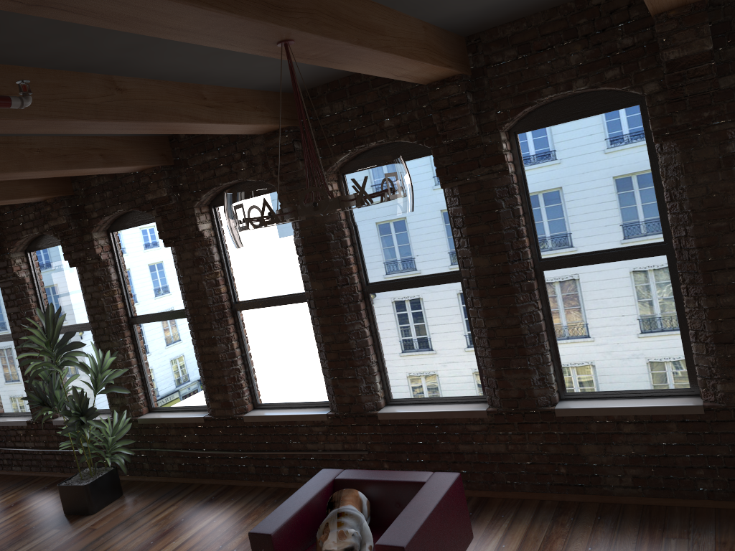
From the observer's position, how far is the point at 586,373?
459cm

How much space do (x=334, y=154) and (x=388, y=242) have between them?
834 mm

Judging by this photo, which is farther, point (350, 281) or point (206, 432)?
point (206, 432)

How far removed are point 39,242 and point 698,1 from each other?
6884 mm

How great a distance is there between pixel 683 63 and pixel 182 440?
18.1 ft

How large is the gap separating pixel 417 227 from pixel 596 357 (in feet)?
5.40

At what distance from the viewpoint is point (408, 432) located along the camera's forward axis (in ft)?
17.0

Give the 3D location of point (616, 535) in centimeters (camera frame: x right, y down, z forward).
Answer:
(159, 185, 405)

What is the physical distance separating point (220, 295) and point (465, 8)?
3.55m

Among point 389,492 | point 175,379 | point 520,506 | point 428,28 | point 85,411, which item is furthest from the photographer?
point 175,379

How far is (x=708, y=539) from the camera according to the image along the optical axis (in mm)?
3824

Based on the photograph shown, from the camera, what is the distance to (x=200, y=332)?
240 inches

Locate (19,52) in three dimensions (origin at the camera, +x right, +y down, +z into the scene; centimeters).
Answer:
(-160, -89, 292)

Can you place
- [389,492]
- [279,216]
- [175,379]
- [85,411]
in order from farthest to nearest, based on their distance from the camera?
[175,379] → [85,411] → [389,492] → [279,216]

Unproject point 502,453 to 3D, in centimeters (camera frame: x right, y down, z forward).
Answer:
(102, 157, 481)

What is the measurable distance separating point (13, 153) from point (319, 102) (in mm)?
2259

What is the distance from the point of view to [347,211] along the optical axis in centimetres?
236

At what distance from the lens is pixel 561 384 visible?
4.67 metres

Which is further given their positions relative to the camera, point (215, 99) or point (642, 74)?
point (215, 99)

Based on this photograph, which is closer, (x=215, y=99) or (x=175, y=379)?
(x=215, y=99)

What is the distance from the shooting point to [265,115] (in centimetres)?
475

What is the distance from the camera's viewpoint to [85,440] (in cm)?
658

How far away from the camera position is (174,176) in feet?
19.3
